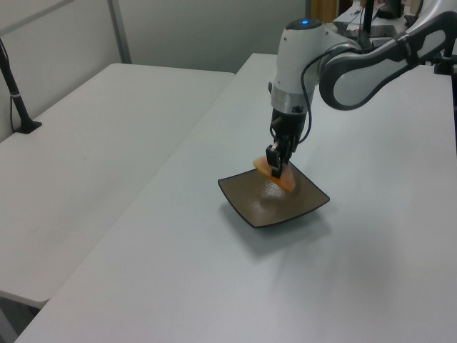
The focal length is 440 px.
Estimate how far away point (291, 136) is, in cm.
100.0
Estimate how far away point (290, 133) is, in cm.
95.3
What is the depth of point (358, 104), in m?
0.813
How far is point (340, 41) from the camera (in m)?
0.852
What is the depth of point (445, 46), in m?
0.764
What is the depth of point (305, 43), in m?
0.830
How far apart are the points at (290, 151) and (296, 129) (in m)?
0.094
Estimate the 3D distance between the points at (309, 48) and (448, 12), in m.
0.241
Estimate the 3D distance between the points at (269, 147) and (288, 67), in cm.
18.4
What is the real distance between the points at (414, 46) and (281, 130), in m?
0.311
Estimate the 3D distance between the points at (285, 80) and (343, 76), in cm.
14.0
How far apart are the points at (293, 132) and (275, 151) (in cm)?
5.8
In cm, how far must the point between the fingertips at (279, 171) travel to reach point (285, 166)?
2.0
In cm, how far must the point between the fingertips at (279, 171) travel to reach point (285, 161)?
3.0
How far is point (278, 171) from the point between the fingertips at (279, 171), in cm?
3.1
